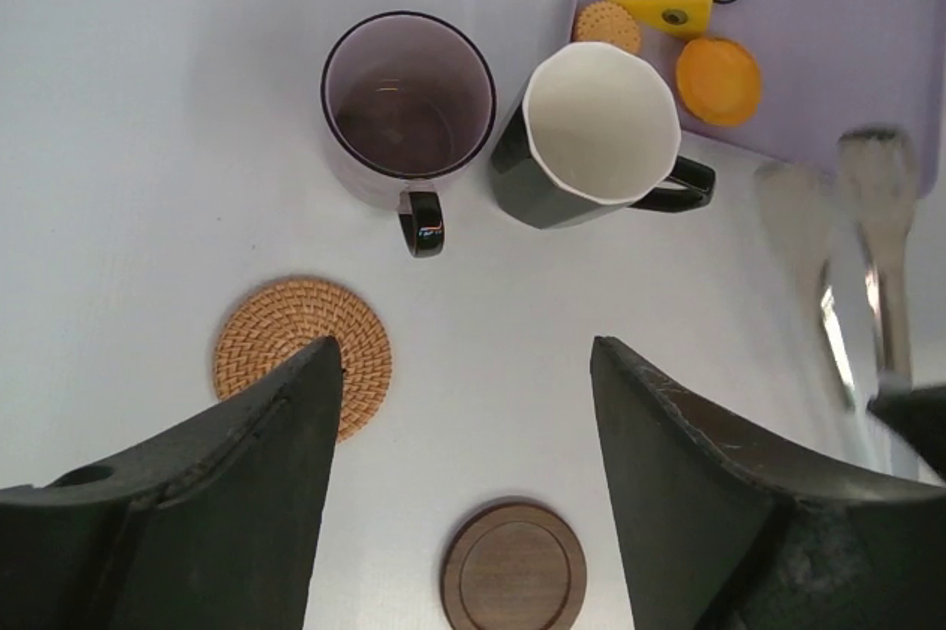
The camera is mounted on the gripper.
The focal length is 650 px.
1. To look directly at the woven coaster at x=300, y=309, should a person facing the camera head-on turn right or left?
right
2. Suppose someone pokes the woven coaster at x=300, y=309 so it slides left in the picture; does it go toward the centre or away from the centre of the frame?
away from the centre
